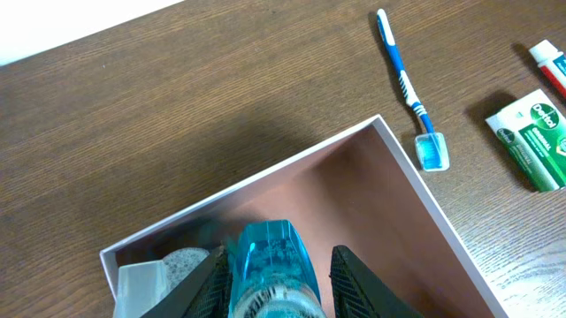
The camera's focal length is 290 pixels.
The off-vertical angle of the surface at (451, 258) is 3 deg.
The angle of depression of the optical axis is 74 deg.
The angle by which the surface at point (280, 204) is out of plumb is 90 deg.
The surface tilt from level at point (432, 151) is 23 deg.
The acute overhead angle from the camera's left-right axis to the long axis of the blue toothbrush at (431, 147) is 80 deg.
